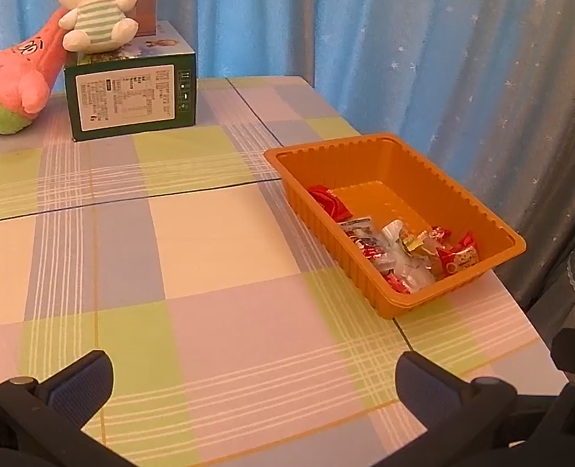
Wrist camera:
Straight-line distance, the bunny plush @ <97, 6> to the spot at <460, 357>: 0.665 m.
Measured from the camera, the spot at <459, 171> sits behind the spot at <276, 270> by 0.766 m.
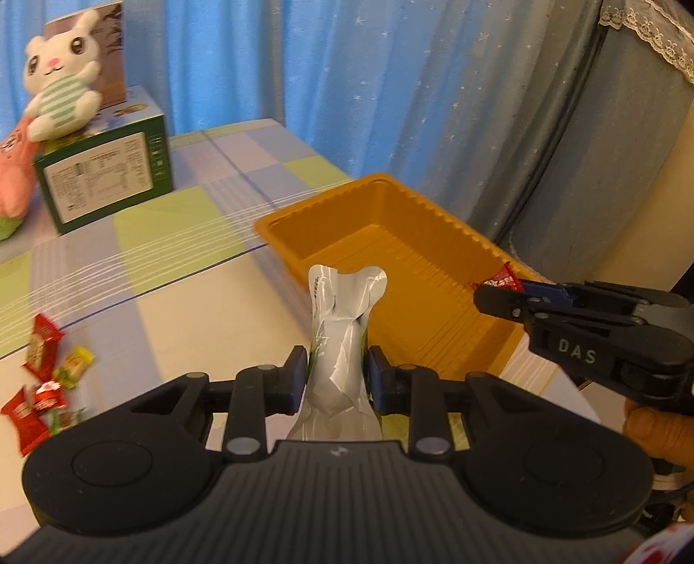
Straight-line distance, the silver pouch @ <343, 334> to the checked tablecloth @ <181, 278>: 0.265 m.
Measured from the camera, the checked tablecloth @ <181, 278> sits behind the silver pouch @ <343, 334> by 0.192 m.
